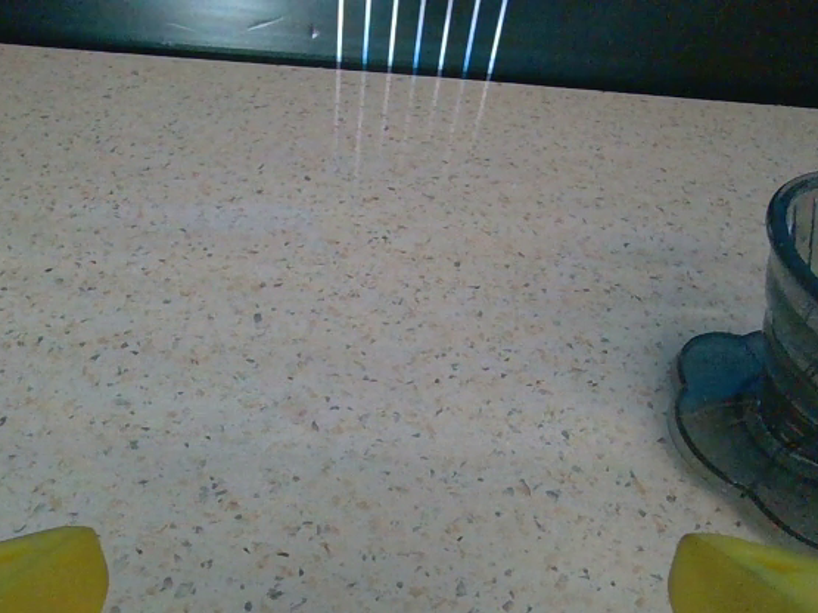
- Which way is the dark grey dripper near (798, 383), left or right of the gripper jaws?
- right
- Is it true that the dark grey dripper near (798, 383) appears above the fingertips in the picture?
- yes
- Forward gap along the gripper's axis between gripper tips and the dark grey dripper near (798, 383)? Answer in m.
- approx. 0.075 metres
